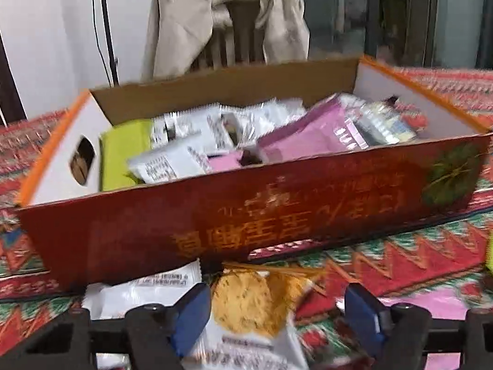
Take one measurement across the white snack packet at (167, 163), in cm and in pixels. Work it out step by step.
Physical size ~ 5.4 cm
Opposite edges: (133, 174), (203, 152)
Size in the image = sqrt((203 - 133)**2 + (174 - 152)**2) = 73 px
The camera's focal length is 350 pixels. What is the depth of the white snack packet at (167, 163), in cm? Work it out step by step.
Distance from the camera = focal length * physical size / size in the image = 350 * 5.4 / 73 = 25.9 cm
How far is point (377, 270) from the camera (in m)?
0.211
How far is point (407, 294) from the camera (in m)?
0.194
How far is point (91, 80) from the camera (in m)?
1.562
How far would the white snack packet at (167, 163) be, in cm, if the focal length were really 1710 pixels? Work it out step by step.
Distance from the camera = focal length * physical size / size in the image = 1710 * 5.4 / 73 = 126.5 cm
